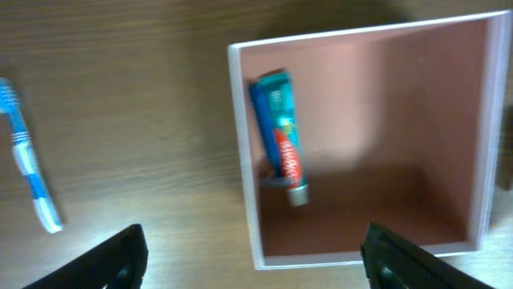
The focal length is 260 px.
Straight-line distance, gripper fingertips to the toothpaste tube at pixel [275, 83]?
21 centimetres.
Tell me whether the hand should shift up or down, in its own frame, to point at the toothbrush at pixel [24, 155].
Down.
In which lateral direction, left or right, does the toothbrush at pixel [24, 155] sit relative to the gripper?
Left.
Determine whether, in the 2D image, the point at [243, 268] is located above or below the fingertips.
Below.
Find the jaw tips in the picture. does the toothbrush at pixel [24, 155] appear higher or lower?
Higher.
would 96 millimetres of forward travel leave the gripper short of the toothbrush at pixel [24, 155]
Yes.
